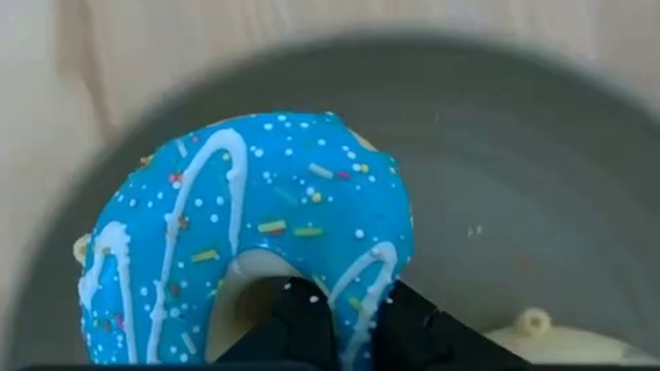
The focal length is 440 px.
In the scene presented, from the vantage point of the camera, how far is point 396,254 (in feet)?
0.276

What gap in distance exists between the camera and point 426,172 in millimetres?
122

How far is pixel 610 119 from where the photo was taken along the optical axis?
0.123 meters

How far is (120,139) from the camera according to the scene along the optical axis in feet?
0.423

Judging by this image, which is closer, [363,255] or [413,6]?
[363,255]

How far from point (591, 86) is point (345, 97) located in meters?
0.065

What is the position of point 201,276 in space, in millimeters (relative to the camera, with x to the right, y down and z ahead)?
(-26, 18, 87)

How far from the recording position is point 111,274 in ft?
0.292

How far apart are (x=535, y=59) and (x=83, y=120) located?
13.2cm

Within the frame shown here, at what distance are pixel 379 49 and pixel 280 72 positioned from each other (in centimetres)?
2.9

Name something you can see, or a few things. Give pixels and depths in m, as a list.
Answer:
- grey plate (566, 195): 0.120 m

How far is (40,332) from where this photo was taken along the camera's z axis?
0.425 feet

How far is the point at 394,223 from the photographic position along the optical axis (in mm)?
86

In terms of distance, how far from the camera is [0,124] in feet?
0.430

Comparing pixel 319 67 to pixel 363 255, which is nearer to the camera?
pixel 363 255

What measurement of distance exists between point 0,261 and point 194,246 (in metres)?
0.090

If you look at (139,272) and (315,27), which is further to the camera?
(315,27)

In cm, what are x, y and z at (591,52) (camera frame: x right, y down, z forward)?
(7.0, -3.6, 12.4)
